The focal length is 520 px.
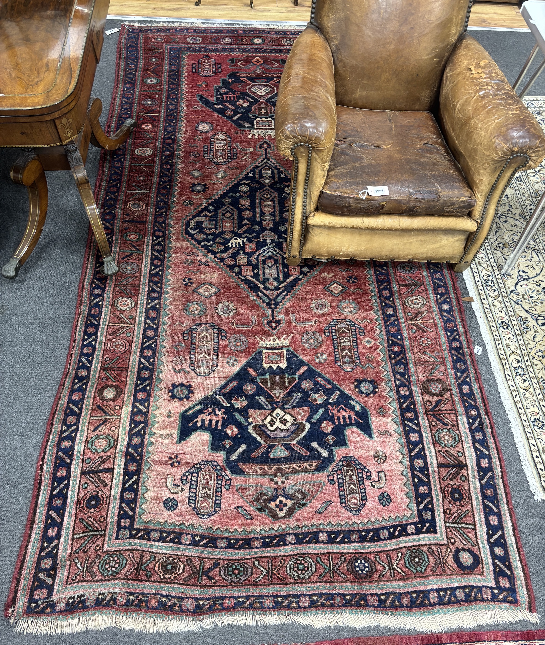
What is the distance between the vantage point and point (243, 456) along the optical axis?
6.40ft

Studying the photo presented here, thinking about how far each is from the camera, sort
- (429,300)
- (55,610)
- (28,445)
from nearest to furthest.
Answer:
(55,610) → (28,445) → (429,300)

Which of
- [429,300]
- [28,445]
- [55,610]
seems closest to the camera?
[55,610]

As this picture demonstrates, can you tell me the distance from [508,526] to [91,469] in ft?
4.97

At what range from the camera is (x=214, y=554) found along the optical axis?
175 centimetres

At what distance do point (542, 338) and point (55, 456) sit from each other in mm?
2111

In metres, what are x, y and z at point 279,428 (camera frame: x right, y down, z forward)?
(0.03, 0.42, 2.03)

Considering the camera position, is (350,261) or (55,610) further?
(350,261)

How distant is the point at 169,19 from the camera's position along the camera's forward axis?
12.4 feet

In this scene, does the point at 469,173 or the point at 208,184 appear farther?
the point at 208,184

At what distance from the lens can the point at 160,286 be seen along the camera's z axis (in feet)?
7.90

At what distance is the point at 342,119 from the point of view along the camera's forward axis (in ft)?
8.10

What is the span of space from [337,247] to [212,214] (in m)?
0.73

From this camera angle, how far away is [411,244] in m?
2.33

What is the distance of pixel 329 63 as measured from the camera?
2381 millimetres

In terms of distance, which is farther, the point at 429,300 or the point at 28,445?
the point at 429,300

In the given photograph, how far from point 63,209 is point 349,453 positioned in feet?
6.21

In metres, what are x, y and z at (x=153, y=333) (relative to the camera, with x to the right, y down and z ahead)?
(-0.52, 0.05, 2.26)

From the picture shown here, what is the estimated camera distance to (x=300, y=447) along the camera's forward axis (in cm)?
198

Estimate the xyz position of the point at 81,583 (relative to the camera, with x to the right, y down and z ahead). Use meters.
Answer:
(-0.62, 0.85, 1.67)

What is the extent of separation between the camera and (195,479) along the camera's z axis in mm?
1890

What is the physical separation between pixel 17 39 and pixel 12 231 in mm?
876

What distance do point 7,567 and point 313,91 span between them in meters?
2.09
